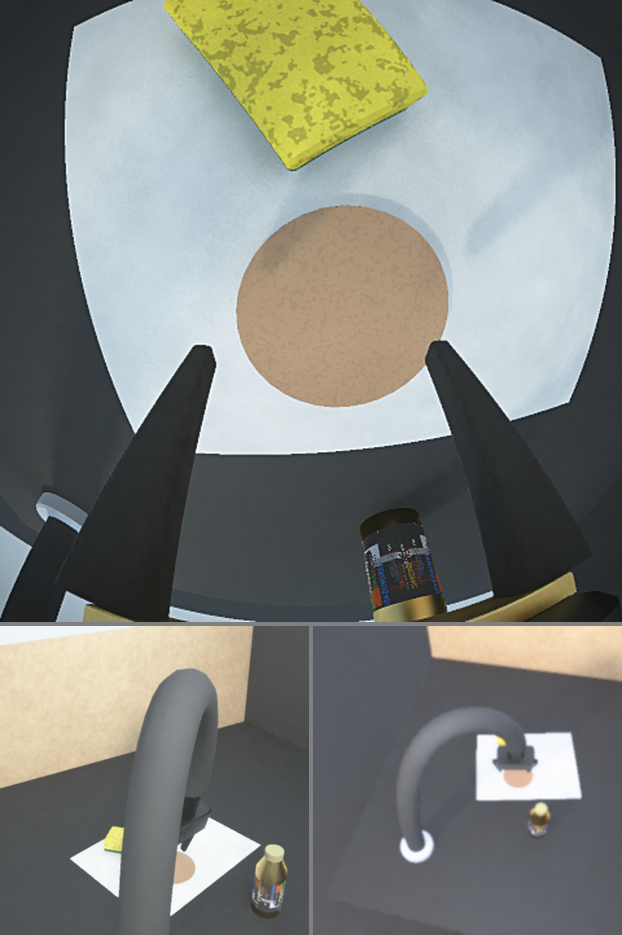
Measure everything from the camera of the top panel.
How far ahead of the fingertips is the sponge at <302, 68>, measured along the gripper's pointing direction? Approximately 3.1 cm.
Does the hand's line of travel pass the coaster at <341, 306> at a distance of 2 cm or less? Yes.
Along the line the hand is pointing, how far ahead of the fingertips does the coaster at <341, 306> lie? Approximately 2.7 cm.
